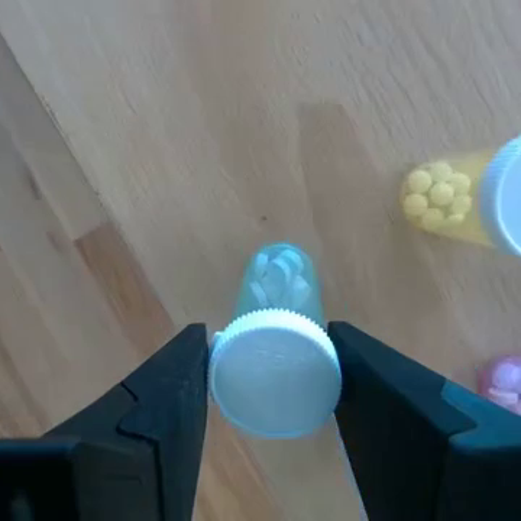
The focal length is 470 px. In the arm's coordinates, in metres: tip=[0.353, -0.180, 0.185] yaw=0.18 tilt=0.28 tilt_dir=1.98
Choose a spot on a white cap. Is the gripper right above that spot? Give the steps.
White cap: pixel (272, 374)
Spot straight below the gripper: (274, 340)
Offset right in the image ≈ -0.001 m
Offset up in the image ≈ -0.001 m
Image right, in the arm's axes = (cos(yaw), sin(yaw)) = (cos(0.18), sin(0.18)) = (0.984, 0.179)
Image up, in the arm's axes = (-sin(yaw), cos(yaw)) = (-0.179, 0.984)
Move = offset right * image right + offset up * image up = -0.001 * (0.984, 0.179) + (-0.001) * (-0.179, 0.984) = (-0.001, -0.001) m
Goal = tip + move = (0.353, -0.180) + (-0.001, -0.001) = (0.352, -0.181) m
Distance to move = sqrt((-0.001)^2 + (-0.001)^2) = 0.001 m
Lined up (within 0.02 m)? 0.001 < 0.02, so yes
